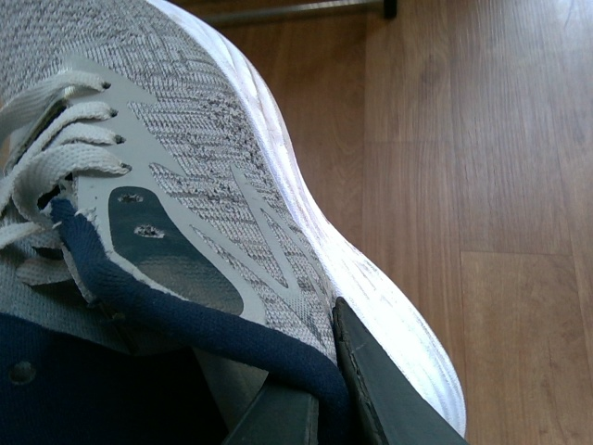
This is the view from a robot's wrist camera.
Question: Give the 3D distance separating the spot at (525, 388) and the spot at (460, 37).
A: 652 millimetres
B: 450 millimetres
Answer: B

Question: Tell me the distance between the spot at (384, 229) and the spot at (433, 63).
A: 130 millimetres
B: 67 millimetres
C: 251 millimetres
Answer: C

Question: Give me the range from the camera to the spot at (433, 63).
A: 505 millimetres
B: 298 millimetres
Answer: A

